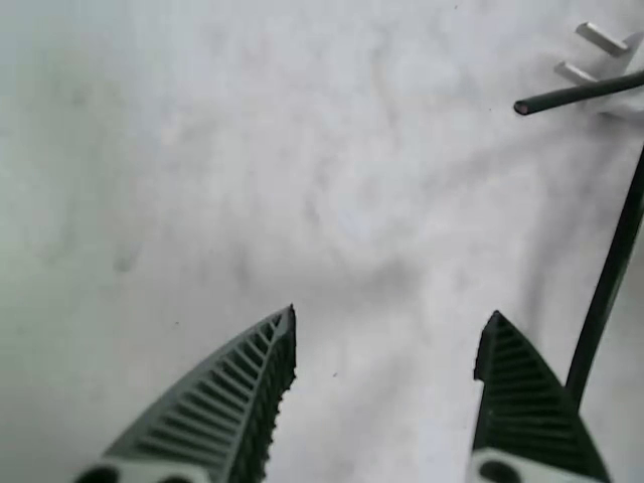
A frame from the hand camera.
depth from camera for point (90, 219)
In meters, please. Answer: 0.147 m
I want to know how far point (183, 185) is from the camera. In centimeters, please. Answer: 14.3 cm
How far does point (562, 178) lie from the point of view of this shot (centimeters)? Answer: 13.0 cm
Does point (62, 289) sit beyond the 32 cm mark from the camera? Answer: Nope
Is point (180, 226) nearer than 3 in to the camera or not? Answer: Nope
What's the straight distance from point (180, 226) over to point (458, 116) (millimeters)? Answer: 90 mm
